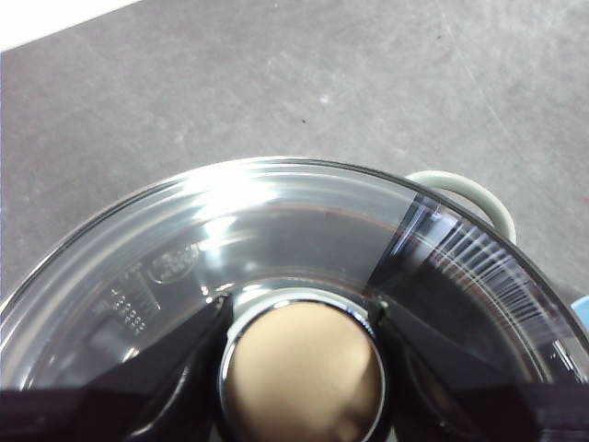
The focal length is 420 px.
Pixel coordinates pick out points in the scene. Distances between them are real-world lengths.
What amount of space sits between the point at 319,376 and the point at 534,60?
53.1cm

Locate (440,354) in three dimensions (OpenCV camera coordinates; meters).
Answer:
(0.030, 0.029, 0.090)

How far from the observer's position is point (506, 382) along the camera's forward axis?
0.08 meters

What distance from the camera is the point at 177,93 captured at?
0.43m

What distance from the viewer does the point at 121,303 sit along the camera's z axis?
18.9 cm

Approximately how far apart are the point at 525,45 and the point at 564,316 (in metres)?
0.45

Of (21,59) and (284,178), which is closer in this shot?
(284,178)

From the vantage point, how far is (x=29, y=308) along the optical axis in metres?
0.17

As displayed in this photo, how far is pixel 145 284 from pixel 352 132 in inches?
11.14

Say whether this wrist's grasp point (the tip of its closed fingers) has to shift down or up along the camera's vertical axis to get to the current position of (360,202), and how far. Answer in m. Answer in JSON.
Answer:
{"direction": "up", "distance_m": 0.036}

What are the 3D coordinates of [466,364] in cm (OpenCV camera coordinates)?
(3.4, 2.9, 8.7)

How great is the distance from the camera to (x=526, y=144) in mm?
420

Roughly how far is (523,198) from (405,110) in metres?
0.14

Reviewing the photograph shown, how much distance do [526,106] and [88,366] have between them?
1.531 feet

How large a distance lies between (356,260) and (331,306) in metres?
0.10

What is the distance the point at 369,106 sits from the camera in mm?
440

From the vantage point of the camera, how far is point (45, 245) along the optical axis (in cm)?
33.4

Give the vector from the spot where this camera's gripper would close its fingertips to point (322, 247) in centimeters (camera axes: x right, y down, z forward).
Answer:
(1.1, -1.4, 7.2)

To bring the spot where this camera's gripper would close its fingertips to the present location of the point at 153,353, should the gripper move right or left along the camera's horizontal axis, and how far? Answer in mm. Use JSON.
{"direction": "left", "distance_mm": 32}

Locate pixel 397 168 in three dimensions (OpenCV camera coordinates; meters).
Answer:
(0.091, -0.050, 0.396)

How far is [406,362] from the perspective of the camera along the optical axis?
9.6cm

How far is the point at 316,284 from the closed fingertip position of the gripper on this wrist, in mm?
76

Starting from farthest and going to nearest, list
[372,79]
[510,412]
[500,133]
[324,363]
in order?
[372,79] > [500,133] > [324,363] > [510,412]

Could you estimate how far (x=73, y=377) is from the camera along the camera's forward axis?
0.17m

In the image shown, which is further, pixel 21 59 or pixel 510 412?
pixel 21 59

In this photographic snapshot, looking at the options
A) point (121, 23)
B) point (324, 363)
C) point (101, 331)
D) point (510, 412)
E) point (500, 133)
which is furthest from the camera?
point (121, 23)

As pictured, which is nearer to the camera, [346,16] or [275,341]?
[275,341]
